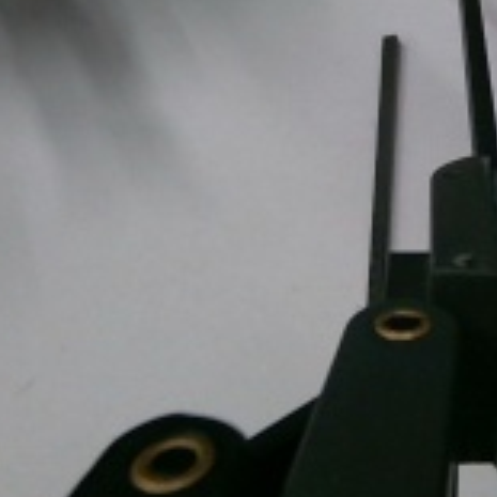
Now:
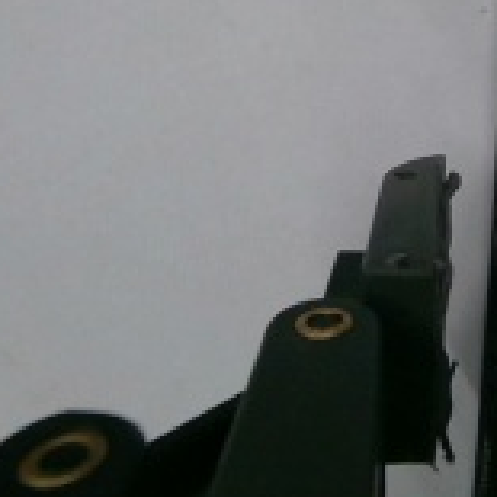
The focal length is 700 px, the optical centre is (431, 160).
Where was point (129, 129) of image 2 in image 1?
[128, 401]
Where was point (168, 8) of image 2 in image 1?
[155, 311]
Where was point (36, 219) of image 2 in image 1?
[64, 471]
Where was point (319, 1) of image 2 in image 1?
[253, 301]
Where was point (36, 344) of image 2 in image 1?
out of view
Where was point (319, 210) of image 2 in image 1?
hidden
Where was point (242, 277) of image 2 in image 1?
out of view
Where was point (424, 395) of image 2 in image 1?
on the gripper
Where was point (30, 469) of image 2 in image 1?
on the gripper
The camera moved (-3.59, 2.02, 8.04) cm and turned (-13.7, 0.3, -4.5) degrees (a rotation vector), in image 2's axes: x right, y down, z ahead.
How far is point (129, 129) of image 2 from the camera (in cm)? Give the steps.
Match in image 1: (128, 401)
Lens distortion: small
With the camera's turn undone = (128, 401) rotated by (13.7, -0.3, 4.5) degrees = (127, 202)
Shift in y = 202 - 129 = 73 px
Pixels from centre = 202 - 160 = 42 px
Depth = (focal length · move down - pixels from centre · move ahead) / shift = (700 · 2.02 - 42 · 8.04) / 73 = (1414 - 337.68) / 73 = 1076.32 / 73 = 14.7 cm
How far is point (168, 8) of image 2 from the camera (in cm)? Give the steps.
Match in image 1: (155, 311)
Lens distortion: small
With the camera's turn undone = (155, 311) rotated by (13.7, -0.3, 4.5) degrees = (152, 120)
Shift in y = 120 - 8 = 112 px
Pixels from centre = 120 - 160 = -40 px
Depth = (focal length · move down - pixels from centre · move ahead) / shift = (700 · 2.02 - (-40) · 8.04) / 112 = (1414 - (-321.6)) / 112 = 1735.6 / 112 = 15.5 cm
